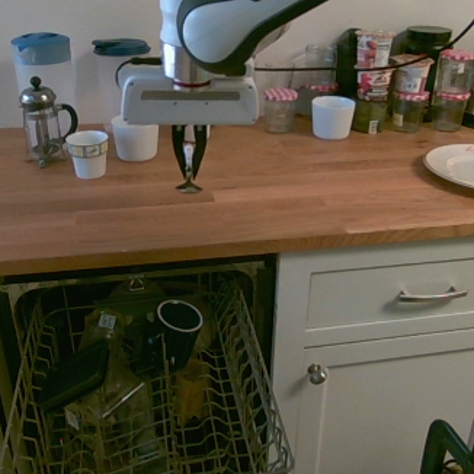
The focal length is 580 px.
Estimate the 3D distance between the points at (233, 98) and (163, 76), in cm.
10.7
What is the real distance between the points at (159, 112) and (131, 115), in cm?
4.1
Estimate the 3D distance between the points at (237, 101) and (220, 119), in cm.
3.9
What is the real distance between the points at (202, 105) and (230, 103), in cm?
4.1
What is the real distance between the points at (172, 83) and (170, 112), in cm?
4.6
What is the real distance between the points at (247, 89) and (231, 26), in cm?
20.1
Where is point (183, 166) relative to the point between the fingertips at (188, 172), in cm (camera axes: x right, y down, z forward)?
-0.6, -0.9, -1.9
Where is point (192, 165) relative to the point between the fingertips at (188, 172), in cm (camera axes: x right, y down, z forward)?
0.8, -1.1, -1.9
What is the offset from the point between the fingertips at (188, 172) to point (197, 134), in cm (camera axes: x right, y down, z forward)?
1.5, -5.7, -4.8
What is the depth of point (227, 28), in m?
0.64
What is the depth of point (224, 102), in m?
0.85
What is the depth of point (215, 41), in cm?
65.2
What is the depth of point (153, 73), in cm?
82.9
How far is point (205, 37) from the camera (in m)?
0.65
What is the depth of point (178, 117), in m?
0.86
